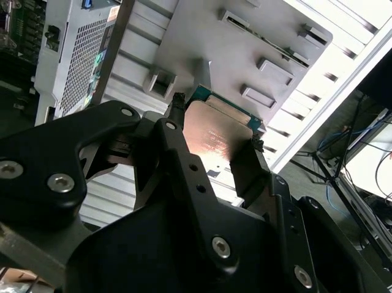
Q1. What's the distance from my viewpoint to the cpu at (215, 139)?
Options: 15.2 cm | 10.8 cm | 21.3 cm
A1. 15.2 cm

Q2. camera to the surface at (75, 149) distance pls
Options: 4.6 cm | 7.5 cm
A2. 7.5 cm

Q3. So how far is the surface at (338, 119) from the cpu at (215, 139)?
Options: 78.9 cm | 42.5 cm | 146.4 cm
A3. 146.4 cm

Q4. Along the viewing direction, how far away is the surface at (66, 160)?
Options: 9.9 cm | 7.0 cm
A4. 7.0 cm

